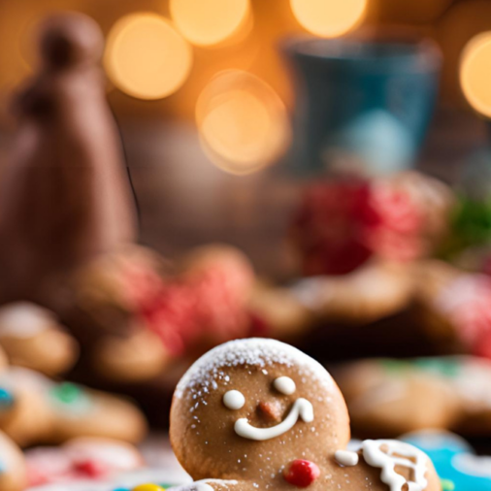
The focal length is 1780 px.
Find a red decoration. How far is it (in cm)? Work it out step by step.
Pixel: (356, 224)
Endpoints: (293, 234), (421, 214)
Apparent size = √((421 - 293)² + (234 - 214)²) = 130 px
Actual size ≈ 5.8 cm
Depth = focal length × actual size / apparent size = 1780 × 5.8 / 130 = 79.4 cm
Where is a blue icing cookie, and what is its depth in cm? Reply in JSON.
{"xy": [476, 473], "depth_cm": 60.3}
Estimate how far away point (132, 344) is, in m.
0.728
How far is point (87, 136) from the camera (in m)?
0.772
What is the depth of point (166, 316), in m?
0.746
